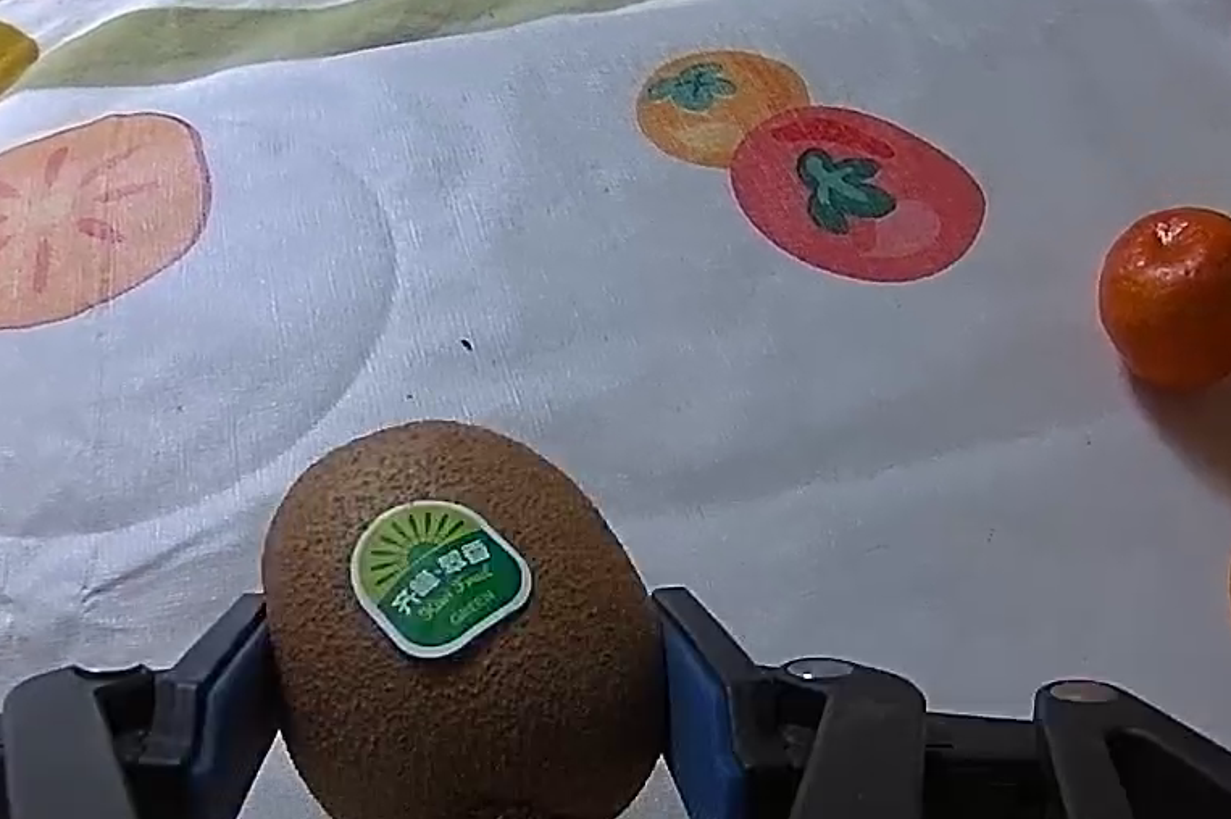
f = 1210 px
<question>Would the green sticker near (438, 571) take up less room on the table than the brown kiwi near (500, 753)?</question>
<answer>Yes</answer>
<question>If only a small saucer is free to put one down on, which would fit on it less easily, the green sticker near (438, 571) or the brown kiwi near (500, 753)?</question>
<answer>The brown kiwi</answer>
